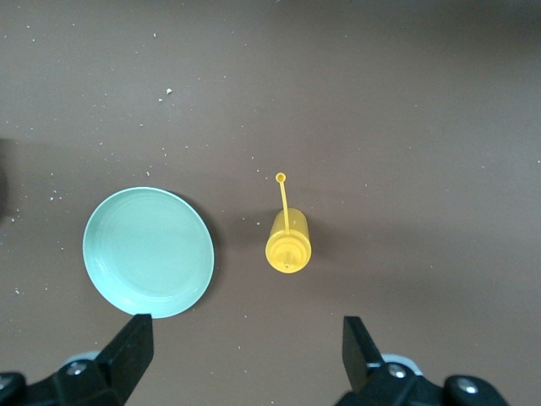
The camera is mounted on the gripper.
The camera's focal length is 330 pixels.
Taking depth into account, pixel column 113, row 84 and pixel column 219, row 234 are 26.6 cm apart.
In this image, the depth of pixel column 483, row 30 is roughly 42.5 cm.
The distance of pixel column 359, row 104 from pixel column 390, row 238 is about 19.4 cm.
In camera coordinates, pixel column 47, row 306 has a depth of 53.0 cm.
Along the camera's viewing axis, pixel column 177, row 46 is 45.5 cm out.
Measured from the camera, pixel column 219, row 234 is 49.1 cm away.
